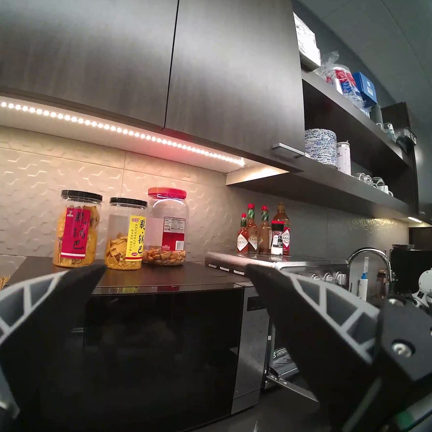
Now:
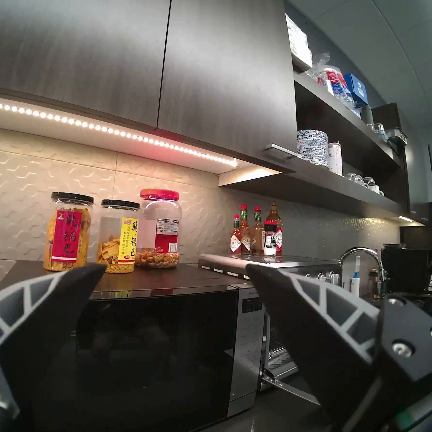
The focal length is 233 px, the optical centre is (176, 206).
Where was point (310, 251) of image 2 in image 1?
[318, 251]
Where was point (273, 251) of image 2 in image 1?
[280, 250]
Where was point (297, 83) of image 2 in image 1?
[305, 82]
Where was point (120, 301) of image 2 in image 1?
[127, 296]
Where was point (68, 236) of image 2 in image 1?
[77, 233]
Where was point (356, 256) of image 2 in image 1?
[364, 257]
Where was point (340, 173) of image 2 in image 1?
[348, 173]
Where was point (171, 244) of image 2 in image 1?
[177, 242]
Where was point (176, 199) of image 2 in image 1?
[184, 198]
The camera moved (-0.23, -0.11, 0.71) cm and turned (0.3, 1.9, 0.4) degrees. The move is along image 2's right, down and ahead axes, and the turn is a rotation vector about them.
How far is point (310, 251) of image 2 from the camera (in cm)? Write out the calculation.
Same point in image 1: (318, 251)
Lens distortion: too large to triangulate
Estimated depth ≈ 129.5 cm
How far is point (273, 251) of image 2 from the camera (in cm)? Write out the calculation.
Same point in image 1: (280, 250)
Lens distortion: small
With the camera's turn undone = (280, 250) rotated by (-0.3, -1.9, -0.4) degrees = (271, 250)
Disparity in x = 271 − 273 = -2 px, too small to triangulate
Estimated depth ≈ 77.8 cm
